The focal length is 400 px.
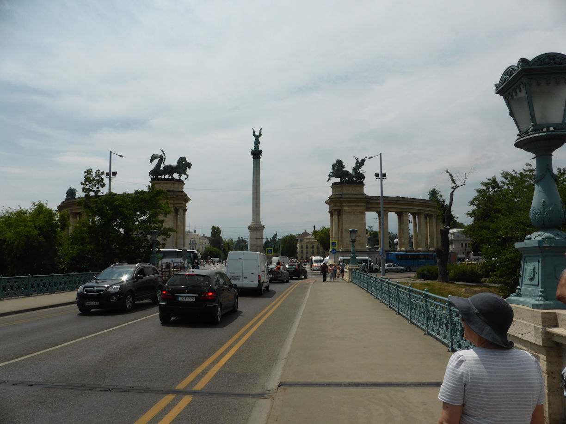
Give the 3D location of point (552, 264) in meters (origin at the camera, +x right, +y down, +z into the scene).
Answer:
(2.55, 0.50, 3.80)

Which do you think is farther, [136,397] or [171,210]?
[171,210]

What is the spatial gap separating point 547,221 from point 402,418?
2.61 metres

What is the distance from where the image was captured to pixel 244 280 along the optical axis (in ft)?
71.9

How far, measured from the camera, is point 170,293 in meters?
11.6

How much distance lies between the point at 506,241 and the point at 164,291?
20.4 metres

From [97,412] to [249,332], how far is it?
5.83 m

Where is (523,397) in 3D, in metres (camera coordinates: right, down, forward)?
(1.32, 1.02, 2.21)

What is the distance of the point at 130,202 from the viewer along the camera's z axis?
2659 cm

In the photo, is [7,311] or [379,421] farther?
[7,311]

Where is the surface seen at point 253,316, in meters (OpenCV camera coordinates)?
(-1.02, 3.58, 13.68)

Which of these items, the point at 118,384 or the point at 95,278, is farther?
the point at 95,278

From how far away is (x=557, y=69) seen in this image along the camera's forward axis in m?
3.96

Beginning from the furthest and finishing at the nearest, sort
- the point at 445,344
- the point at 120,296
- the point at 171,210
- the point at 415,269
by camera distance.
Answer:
the point at 415,269 → the point at 171,210 → the point at 120,296 → the point at 445,344

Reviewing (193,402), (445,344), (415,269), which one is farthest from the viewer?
(415,269)

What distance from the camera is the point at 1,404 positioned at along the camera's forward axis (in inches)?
200

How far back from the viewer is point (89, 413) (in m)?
4.86

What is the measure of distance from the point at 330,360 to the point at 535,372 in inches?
202

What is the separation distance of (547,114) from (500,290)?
74.9 feet

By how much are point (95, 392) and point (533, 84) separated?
21.7 ft

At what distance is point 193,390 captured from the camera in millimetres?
5762

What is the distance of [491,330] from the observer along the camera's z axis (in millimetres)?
2240

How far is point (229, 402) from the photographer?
208 inches
